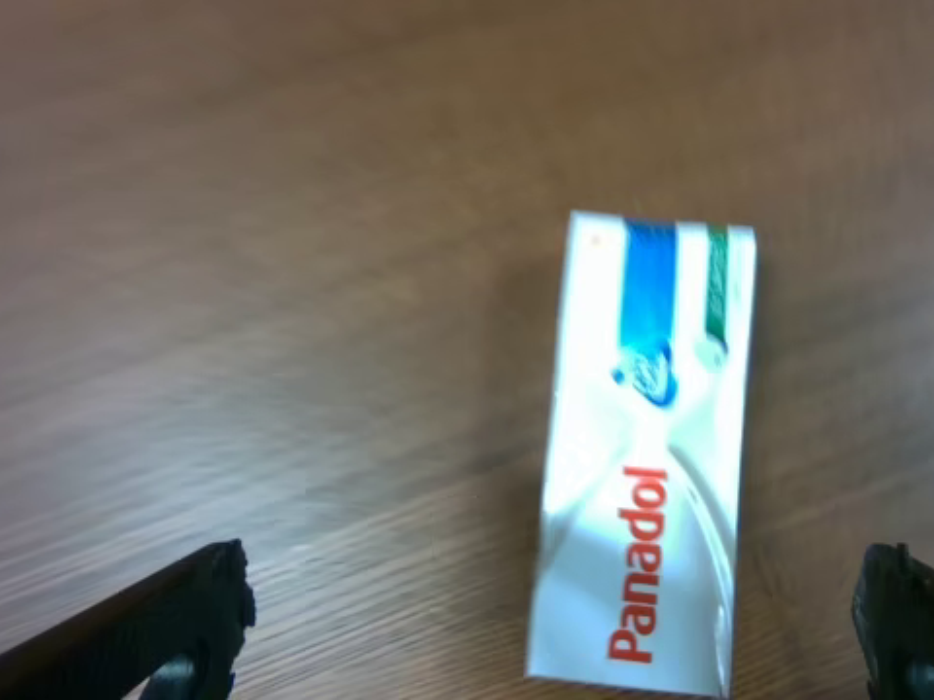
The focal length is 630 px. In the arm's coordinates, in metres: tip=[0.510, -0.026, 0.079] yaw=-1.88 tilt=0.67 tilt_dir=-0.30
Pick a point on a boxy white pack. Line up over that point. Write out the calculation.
Boxy white pack: at (629, 625)
Going straight down, the gripper lands at: (553, 539)
Gap right in the image ≈ 0.019 m
Gap up in the image ≈ -0.020 m
Image right, in the arm's axes = (cos(yaw), sin(yaw)) = (cos(-1.88), sin(-1.88)) = (-0.304, -0.953)
Image up, in the arm's axes = (-sin(yaw), cos(yaw)) = (0.953, -0.304)
Move = gap right × image right + gap up × image up = 0.019 × (-0.304, -0.953) + (-0.020) × (0.953, -0.304) = (-0.025, -0.012) m
Target = tip + move = (0.510, -0.026) + (-0.025, -0.012) = (0.485, -0.038) m
Distance to move = √((-0.025)² + (-0.012)²) = 0.028 m
Lined up before moving (within 0.02 m)? 0.028 ≥ 0.02, so no
